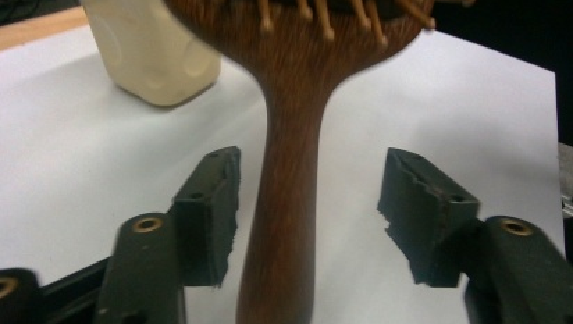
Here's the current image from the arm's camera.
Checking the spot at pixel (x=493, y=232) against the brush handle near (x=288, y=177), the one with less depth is the spot at pixel (x=493, y=232).
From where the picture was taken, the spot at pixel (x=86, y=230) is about one hundred seventy-seven millimetres away.
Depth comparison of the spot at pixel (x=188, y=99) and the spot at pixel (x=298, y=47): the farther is the spot at pixel (x=188, y=99).
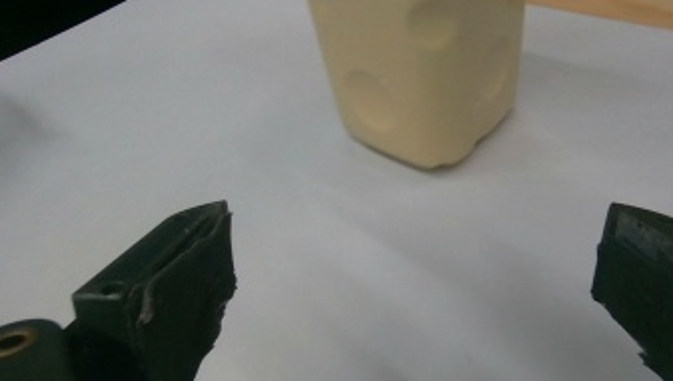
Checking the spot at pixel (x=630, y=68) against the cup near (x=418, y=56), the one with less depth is the cup near (x=418, y=56).
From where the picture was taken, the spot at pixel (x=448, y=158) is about two hundred fourteen millimetres away.
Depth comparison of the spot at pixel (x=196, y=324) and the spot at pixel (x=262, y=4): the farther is the spot at pixel (x=262, y=4).
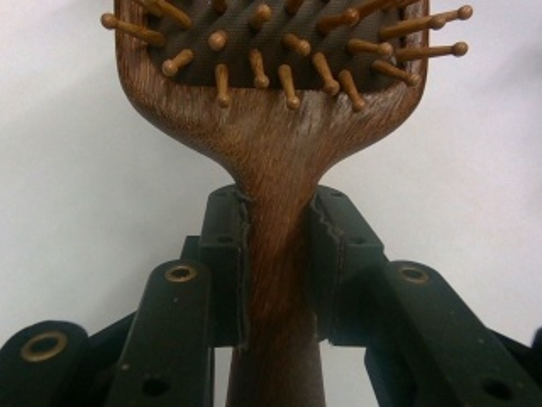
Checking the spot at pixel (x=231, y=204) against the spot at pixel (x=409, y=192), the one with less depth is the spot at pixel (x=231, y=204).
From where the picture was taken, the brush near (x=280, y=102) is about ninety millimetres away.
